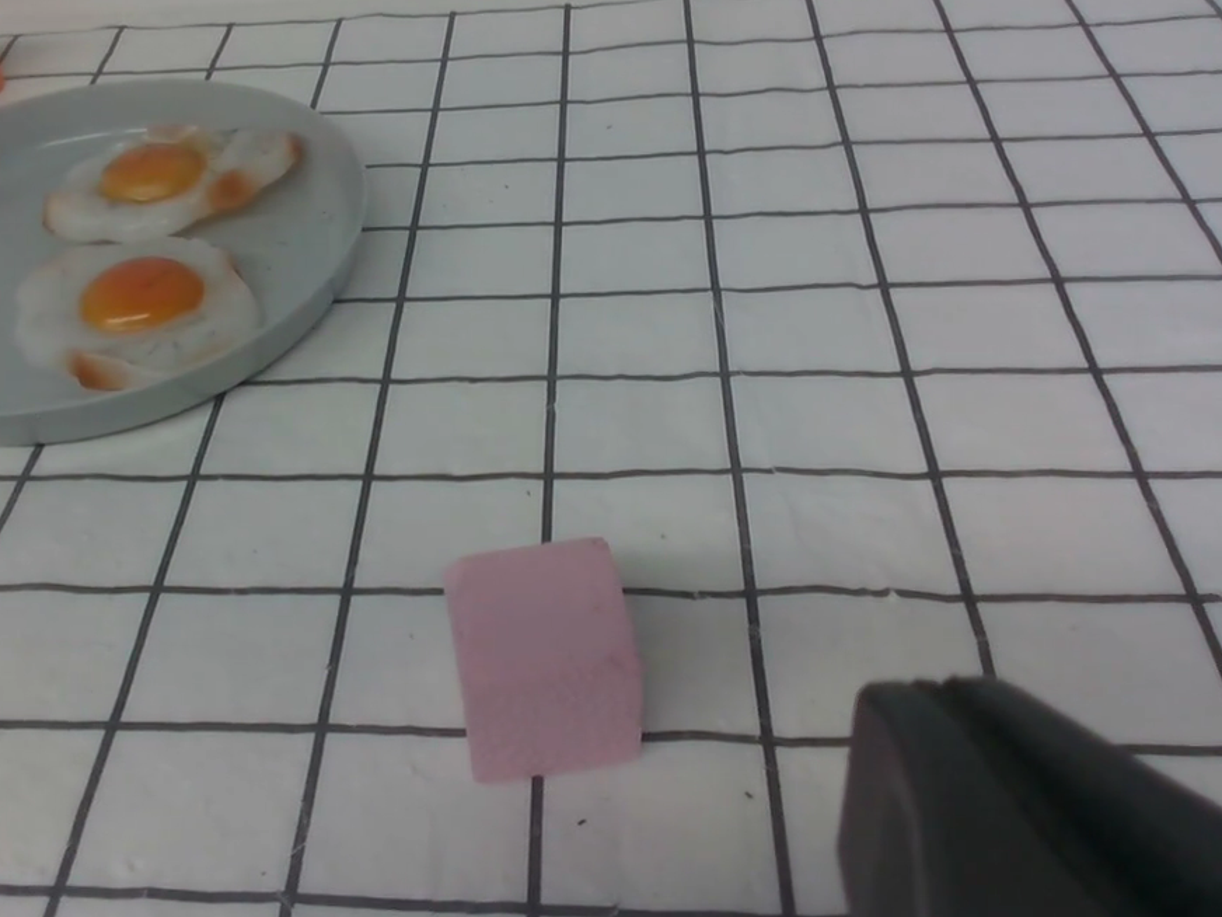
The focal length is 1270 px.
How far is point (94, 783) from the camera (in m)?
0.28
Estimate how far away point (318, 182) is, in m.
0.44
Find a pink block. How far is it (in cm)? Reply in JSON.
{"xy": [547, 655], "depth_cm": 24.8}
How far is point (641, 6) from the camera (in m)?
0.53
